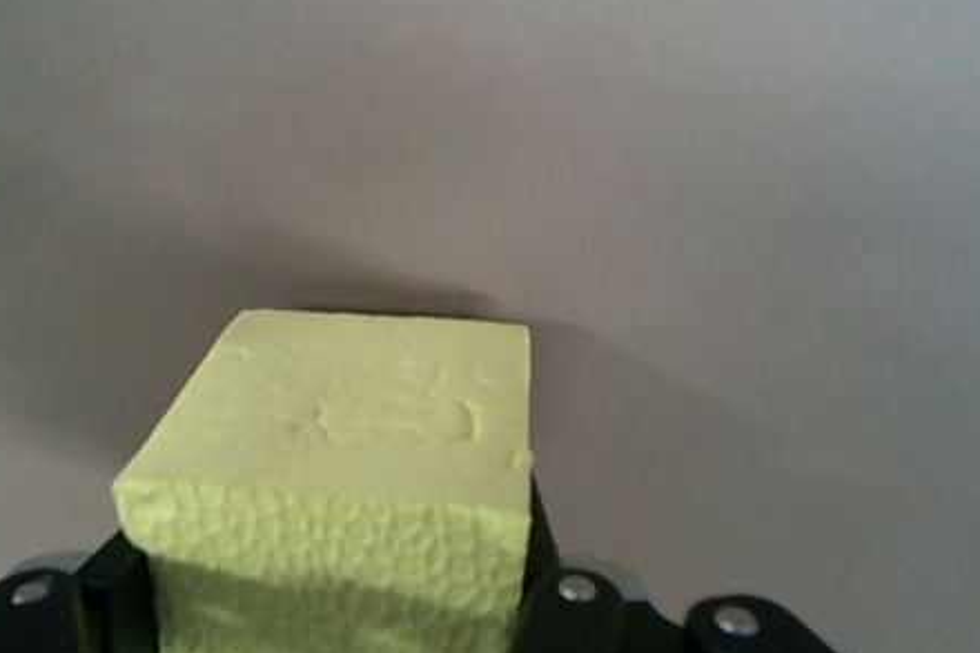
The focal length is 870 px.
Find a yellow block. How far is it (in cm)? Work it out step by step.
Pixel: (321, 500)
Edges: (121, 522), (528, 522)
Span in the image = 528 - 121 = 407 px
Physical span ≈ 5.8 cm
Distance from the camera = focal length × physical span / span in the image = 870 × 5.8 / 407 = 12.4 cm
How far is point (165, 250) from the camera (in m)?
0.191
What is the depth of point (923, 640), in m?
0.196
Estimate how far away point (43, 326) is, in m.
0.204
